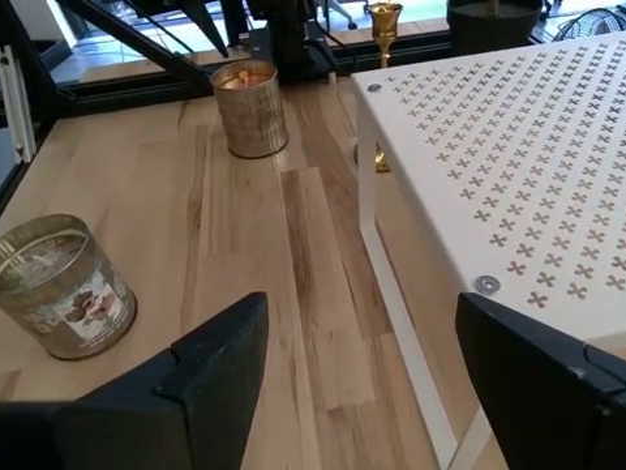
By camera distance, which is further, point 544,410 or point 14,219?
point 14,219

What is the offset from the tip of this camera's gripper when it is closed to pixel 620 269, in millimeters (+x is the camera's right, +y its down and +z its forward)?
(105, -5, 50)

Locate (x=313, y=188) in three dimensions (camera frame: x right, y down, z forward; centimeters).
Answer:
(0.1, -5.1, 46.3)

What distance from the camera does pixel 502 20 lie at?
1.614 feet

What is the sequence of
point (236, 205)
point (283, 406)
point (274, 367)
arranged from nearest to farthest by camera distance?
1. point (283, 406)
2. point (274, 367)
3. point (236, 205)

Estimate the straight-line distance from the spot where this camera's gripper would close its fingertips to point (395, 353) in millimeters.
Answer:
223

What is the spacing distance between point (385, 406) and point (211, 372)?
0.814 ft

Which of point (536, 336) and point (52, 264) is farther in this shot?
point (52, 264)

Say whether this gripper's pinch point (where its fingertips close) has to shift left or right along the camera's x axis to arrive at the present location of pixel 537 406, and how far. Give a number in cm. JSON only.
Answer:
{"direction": "right", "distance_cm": 2.4}

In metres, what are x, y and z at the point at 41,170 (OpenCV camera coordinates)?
(-0.344, -0.082, 0.545)

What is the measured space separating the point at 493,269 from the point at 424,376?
158 mm

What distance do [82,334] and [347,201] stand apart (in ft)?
0.867

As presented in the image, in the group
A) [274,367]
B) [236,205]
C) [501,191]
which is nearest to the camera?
[501,191]

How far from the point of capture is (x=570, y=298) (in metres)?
0.153

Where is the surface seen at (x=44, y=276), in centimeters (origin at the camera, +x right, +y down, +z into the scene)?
(-19.5, 3.0, 31.3)

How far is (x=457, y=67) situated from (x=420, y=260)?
0.534ft

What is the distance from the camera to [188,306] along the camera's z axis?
0.367 metres

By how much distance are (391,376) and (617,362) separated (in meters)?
0.250

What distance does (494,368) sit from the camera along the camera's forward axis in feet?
0.279

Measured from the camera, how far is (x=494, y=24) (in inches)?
19.66

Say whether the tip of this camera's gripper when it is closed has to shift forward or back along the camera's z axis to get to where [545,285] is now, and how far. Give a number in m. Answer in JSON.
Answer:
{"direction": "forward", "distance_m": 0.050}

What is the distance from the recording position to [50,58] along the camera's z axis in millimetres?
2938

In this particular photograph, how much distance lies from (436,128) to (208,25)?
0.289 metres

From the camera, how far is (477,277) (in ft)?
0.538

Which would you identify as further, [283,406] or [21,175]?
[21,175]

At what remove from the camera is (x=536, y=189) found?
0.645ft

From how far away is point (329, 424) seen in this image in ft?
0.930
